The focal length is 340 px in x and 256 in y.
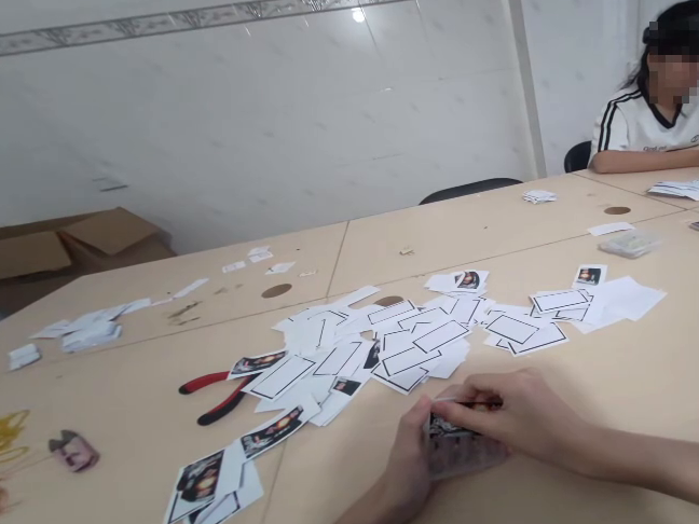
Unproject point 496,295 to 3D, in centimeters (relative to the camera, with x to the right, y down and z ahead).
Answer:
(19.8, 6.5, 44.9)

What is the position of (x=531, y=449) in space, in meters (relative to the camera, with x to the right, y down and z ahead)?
(0.111, 0.163, 0.193)

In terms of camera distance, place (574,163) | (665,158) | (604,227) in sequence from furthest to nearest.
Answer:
(574,163)
(665,158)
(604,227)

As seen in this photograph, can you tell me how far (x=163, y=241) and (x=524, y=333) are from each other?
2.320 m

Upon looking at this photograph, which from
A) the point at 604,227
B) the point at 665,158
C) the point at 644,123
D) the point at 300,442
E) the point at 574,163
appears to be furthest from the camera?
the point at 574,163

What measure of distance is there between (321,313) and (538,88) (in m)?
1.873

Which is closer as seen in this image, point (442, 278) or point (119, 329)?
point (442, 278)

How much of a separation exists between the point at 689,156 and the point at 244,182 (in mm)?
2176

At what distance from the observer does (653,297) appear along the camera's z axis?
0.319 m

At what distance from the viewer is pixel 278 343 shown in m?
0.548

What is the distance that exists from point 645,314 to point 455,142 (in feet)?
6.308

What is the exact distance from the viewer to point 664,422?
196mm

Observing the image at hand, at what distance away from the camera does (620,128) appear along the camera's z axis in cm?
79.4

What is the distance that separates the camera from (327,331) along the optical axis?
52.6 cm

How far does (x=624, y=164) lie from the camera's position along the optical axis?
0.736 meters

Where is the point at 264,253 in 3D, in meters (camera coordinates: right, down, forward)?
(-0.189, -0.028, 1.011)

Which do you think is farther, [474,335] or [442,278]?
[442,278]

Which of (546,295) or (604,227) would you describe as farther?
(604,227)

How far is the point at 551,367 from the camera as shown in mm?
300

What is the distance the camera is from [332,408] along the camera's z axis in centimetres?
38.5

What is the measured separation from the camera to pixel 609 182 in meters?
0.726

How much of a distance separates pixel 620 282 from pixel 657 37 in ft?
3.132

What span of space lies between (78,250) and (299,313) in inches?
70.27
